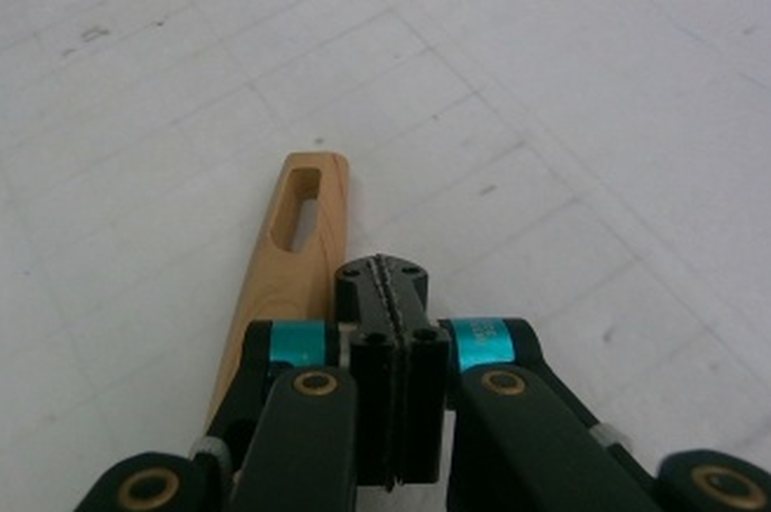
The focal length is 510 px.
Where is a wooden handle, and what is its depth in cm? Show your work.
Location: (287, 287)
Edge pixels: (246, 279), (330, 302)
Size in pixels = √((330 − 246)² + (302 − 279)²) = 87 px
Physical size ≈ 1.6 cm
Depth = focal length × physical size ÷ size in pixels = 510 × 1.6 ÷ 87 = 9.4 cm
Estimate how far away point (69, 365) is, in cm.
11.5
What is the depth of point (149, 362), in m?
0.11
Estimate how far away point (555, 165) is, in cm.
12.4
